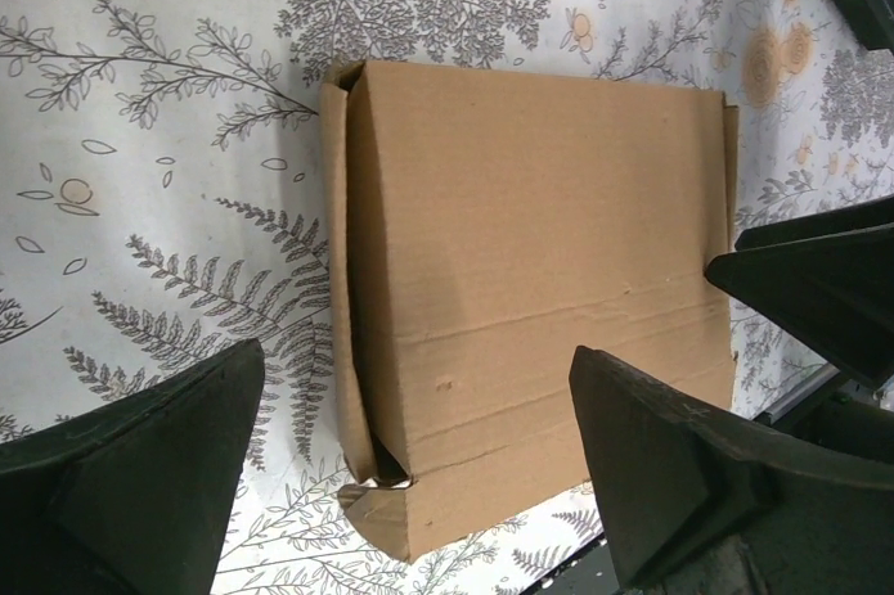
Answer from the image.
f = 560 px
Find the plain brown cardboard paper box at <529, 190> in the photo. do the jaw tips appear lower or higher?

Lower

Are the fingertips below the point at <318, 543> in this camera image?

No

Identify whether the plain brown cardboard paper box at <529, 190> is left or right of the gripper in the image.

Right

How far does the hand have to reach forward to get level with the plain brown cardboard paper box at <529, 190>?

Roughly 0.074 m

